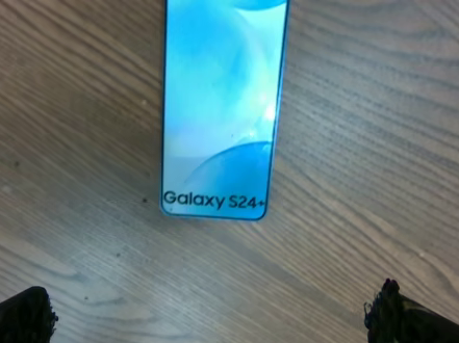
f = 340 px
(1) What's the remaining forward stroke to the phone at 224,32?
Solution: 155 mm.
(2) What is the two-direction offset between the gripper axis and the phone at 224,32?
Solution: 5 mm right, 67 mm up.
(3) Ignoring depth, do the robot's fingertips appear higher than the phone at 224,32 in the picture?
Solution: No.
